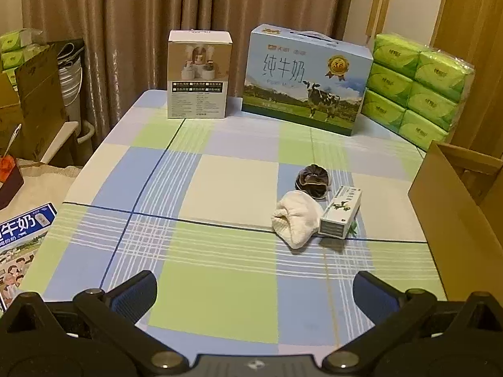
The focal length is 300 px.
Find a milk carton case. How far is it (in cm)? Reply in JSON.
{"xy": [304, 77], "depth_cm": 61.5}
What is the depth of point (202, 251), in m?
0.392
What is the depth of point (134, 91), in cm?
149.9
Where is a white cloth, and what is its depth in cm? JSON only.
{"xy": [296, 218], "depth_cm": 40.4}
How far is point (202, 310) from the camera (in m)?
0.328
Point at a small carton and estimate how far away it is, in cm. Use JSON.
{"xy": [197, 54], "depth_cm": 54.7}
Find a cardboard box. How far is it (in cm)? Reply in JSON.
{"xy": [477, 214], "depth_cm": 32.2}
